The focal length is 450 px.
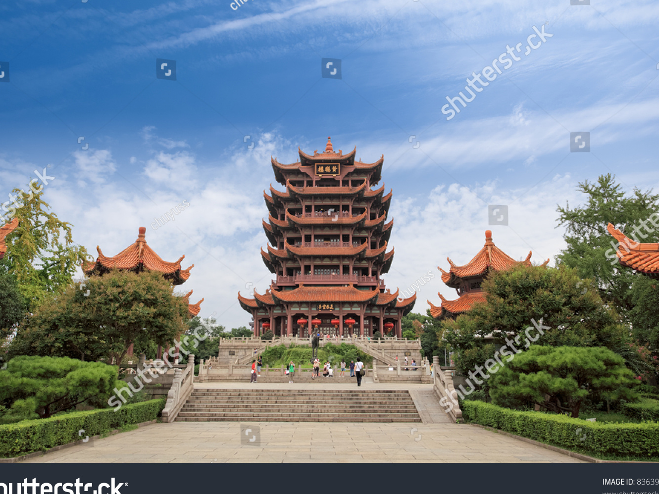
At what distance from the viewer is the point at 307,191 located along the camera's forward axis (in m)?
48.7

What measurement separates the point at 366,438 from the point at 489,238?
2342cm

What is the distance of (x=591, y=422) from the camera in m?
10.1

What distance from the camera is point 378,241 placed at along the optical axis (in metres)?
51.6

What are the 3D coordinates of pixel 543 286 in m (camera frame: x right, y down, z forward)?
(7.94, 1.47, 16.58)

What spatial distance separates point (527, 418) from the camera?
12.5 meters

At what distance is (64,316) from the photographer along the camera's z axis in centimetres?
1625

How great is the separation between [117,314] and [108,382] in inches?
138

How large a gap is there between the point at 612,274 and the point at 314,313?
82.5 feet

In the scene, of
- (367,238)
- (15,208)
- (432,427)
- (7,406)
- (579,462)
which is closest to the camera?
(579,462)

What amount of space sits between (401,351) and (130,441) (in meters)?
24.7

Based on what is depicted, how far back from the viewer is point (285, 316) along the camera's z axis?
150 feet

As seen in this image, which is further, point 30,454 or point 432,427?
point 432,427

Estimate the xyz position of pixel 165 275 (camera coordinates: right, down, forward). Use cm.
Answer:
(-1111, 195, 3014)

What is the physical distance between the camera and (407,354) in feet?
113

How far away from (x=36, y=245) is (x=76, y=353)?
1117cm

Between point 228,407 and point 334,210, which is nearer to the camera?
point 228,407

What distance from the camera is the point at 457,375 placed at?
19481 mm

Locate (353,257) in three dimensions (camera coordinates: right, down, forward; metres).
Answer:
(2.52, 1.09, 46.38)

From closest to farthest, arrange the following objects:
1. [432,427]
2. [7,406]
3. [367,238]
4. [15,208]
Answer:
[7,406] < [432,427] < [15,208] < [367,238]

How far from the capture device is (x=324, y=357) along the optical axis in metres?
33.1

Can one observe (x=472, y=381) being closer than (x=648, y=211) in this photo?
Yes

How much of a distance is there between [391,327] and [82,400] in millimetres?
36642
